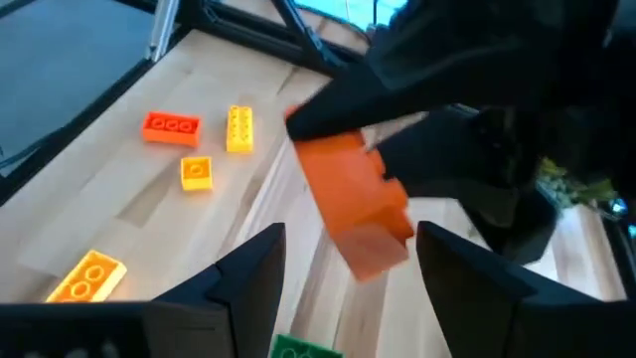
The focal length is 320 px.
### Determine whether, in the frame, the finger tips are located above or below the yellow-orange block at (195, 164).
below

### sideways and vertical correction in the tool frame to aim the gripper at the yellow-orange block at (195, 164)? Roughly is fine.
16 cm left, 6 cm down

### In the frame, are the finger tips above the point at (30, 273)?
yes

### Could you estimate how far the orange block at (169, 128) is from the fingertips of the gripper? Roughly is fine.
35 cm

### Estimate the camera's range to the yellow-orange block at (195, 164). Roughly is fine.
37 cm

